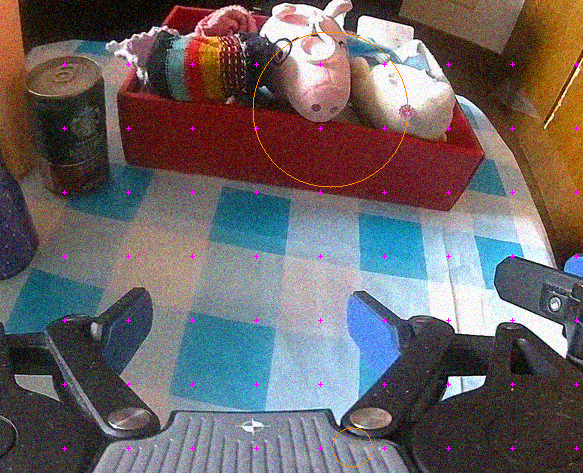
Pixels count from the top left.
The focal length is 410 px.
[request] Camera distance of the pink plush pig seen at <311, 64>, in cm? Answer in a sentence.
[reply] Seen from the camera, the pink plush pig seen at <311, 64> lies at a depth of 25.0 cm.
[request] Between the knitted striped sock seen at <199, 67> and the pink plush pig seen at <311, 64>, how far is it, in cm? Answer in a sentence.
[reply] The pink plush pig seen at <311, 64> and the knitted striped sock seen at <199, 67> are 7.3 cm apart.
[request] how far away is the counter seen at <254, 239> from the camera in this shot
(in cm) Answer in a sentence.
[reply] Measured from the camera, the counter seen at <254, 239> is 28.9 cm away.
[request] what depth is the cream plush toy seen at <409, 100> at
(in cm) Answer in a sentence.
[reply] The range from the camera to the cream plush toy seen at <409, 100> is 26.1 cm.
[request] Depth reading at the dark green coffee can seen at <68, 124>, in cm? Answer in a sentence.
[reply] The z-distance from the camera to the dark green coffee can seen at <68, 124> is 22.1 cm.
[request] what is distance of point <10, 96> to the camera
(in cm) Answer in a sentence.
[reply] From where the picture was taken, point <10, 96> is about 21.5 cm away.
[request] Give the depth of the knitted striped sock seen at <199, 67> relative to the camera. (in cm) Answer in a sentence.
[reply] The z-distance from the camera to the knitted striped sock seen at <199, 67> is 24.1 cm.
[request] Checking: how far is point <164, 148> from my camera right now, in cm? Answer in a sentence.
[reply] From where the picture was taken, point <164, 148> is about 29.3 cm away.
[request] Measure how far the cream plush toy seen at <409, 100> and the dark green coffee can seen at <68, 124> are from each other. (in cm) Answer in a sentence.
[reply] Between the cream plush toy seen at <409, 100> and the dark green coffee can seen at <68, 124>, the distance is 22.6 cm.
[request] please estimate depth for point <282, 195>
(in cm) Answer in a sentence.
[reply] The camera depth at point <282, 195> is 32.0 cm.
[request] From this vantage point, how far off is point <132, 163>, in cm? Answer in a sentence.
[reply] Point <132, 163> appears at a camera distance of 30.4 cm.
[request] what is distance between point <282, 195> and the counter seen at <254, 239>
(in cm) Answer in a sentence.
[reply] The straight-line distance between point <282, 195> and the counter seen at <254, 239> is 5.0 cm.
